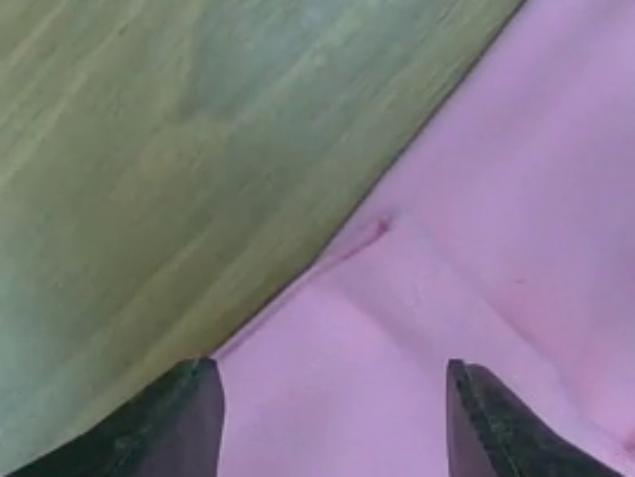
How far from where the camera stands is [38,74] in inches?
8.32

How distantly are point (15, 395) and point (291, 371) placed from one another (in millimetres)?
64

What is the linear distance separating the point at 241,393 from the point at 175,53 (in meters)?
0.08

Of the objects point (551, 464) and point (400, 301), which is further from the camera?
point (400, 301)

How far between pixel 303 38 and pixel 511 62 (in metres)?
0.05

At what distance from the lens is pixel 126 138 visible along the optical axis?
0.22 metres

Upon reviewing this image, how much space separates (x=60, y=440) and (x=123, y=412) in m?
0.11

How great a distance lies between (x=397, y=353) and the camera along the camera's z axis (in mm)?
225

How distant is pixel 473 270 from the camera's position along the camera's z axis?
22.9 cm

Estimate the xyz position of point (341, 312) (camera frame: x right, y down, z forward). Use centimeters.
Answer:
(0.6, 1.8, 22.2)

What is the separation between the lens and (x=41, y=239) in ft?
0.70

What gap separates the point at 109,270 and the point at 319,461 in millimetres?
67

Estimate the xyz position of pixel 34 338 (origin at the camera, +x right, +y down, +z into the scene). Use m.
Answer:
(-0.065, 0.023, 0.214)

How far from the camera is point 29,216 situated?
0.21 metres

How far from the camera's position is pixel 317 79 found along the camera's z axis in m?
0.22

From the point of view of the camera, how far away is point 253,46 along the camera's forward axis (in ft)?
0.72

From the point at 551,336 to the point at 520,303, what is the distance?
0.040 feet

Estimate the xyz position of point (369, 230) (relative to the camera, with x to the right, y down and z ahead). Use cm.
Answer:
(1.3, -0.2, 22.4)

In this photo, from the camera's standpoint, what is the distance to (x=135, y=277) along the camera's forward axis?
0.714 ft
